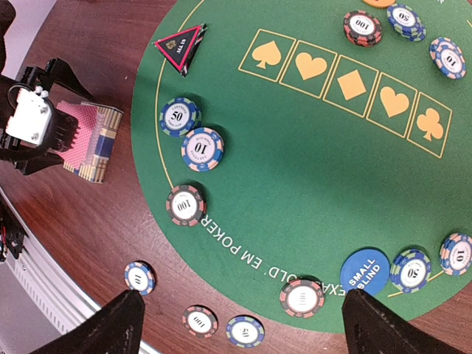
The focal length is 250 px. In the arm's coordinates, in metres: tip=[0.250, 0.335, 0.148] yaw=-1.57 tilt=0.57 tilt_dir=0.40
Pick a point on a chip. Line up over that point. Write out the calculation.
Chip: at (245, 330)
Going straight down, the gripper lands at: (278, 249)
Error right in the picture ≈ -0.033 m
Error up in the picture ≈ -0.088 m
Picture right, in the arm's axes = (cos(yaw), sin(yaw)) = (cos(-1.57), sin(-1.57)) = (0.001, -1.000)
Picture up, in the arm's axes = (-sin(yaw), cos(yaw)) = (1.000, 0.001)
Move = error right × picture right + error up × picture up = -0.033 × (0.001, -1.000) + (-0.088) × (1.000, 0.001) = (-0.088, 0.033) m
New position = tip + move = (0.250, 0.335) + (-0.088, 0.033) = (0.162, 0.368) m
Length of the move = √((-0.088)² + 0.033²) = 0.094 m
Lined up already (within 0.02 m)? 0.094 ≥ 0.02, so no
